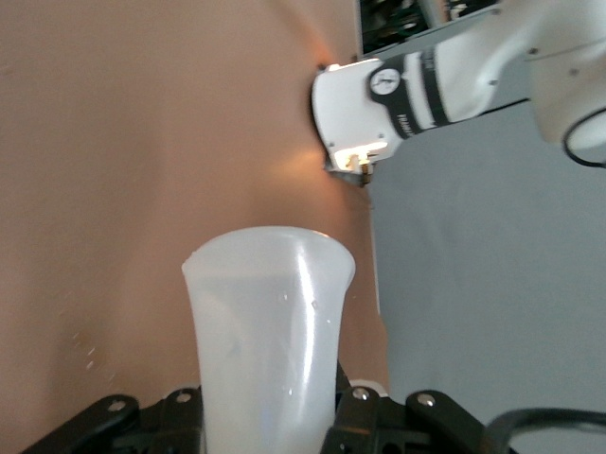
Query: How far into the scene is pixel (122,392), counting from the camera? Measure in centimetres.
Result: 25.9 centimetres
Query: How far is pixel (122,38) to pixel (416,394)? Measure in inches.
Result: 13.0 inches
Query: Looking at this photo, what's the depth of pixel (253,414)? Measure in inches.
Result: 4.2 inches
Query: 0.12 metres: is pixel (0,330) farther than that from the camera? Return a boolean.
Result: true
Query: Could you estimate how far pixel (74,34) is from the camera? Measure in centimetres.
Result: 26.0 centimetres
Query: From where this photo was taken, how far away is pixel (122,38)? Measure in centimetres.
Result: 29.4 centimetres
